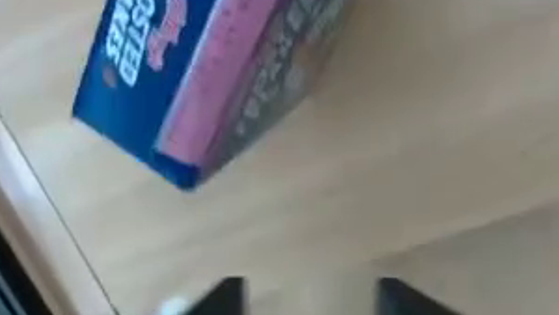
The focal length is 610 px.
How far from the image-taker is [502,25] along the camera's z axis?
0.793 ft

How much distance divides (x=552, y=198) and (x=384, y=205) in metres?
0.07

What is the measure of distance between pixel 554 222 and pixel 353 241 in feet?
0.34

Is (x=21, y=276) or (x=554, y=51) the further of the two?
(x=21, y=276)

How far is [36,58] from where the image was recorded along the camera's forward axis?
303 millimetres

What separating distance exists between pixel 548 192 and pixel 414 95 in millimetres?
69

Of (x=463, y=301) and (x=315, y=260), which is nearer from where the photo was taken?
(x=315, y=260)

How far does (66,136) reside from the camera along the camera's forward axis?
312 millimetres

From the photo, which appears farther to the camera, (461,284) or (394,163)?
(461,284)

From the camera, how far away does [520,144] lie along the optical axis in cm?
25.3

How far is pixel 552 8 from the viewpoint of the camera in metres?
0.23

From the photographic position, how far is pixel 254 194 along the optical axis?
11.56 inches

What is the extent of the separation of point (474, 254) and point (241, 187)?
128mm

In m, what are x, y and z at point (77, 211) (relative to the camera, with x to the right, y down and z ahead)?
(-0.111, 0.030, 0.326)

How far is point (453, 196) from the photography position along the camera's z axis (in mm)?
267

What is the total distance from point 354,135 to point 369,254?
59mm

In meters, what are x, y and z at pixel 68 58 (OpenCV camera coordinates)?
(-0.104, -0.048, 0.297)

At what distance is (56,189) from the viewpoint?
12.80 inches

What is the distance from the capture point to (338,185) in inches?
11.04

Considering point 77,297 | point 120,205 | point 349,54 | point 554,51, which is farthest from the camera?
point 77,297

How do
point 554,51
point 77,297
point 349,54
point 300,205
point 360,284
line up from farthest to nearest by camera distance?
point 77,297 > point 360,284 > point 300,205 > point 349,54 > point 554,51

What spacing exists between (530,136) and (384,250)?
0.266 ft

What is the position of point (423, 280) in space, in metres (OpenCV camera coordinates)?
(0.079, 0.068, 0.330)
